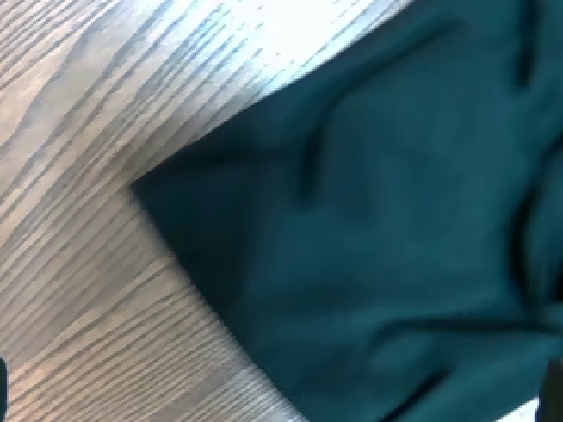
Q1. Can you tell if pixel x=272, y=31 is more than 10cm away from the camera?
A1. Yes.

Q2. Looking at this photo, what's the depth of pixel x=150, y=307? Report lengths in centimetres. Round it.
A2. Roughly 32cm.

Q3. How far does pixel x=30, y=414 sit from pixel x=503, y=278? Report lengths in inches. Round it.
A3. Roughly 11in in a straight line.

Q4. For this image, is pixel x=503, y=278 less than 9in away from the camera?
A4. No.

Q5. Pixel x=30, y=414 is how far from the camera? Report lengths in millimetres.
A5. That's 328mm.

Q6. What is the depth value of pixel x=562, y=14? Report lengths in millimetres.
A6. Close to 294mm.

